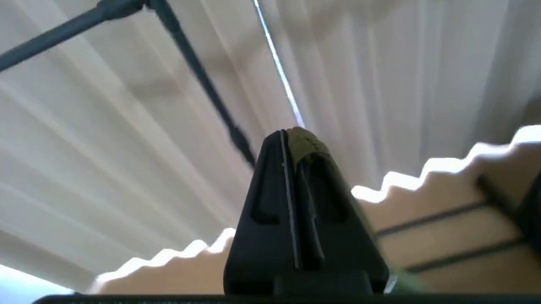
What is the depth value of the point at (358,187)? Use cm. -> Roughly 116.7 centimetres from the viewpoint.
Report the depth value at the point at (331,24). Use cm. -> 67.0 centimetres, roughly.
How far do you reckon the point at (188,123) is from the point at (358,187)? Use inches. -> 29.6 inches or so.
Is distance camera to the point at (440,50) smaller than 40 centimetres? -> No.
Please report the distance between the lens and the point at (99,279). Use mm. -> It's about 1405 millimetres away.
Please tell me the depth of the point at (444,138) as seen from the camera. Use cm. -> About 103.7 centimetres from the camera.
